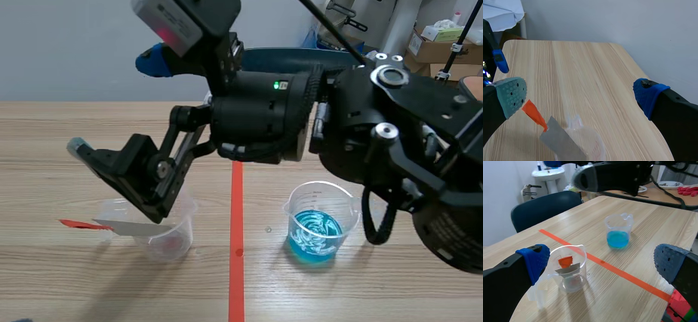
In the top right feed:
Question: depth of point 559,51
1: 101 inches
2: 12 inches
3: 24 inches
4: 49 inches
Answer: 3

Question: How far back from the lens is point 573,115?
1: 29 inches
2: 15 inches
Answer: 2

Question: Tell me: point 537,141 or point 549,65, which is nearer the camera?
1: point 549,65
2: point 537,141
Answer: 2

